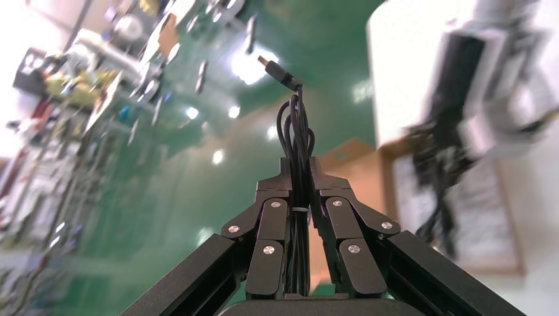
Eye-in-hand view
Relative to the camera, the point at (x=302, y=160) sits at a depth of 0.5 feet.
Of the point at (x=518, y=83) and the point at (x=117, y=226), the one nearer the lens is the point at (x=518, y=83).
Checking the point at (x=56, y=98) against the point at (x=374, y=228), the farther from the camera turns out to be the point at (x=56, y=98).
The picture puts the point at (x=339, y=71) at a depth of 6.0 feet.
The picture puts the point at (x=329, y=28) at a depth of 6.7 feet.
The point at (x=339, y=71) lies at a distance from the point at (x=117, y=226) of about 12.0 feet.
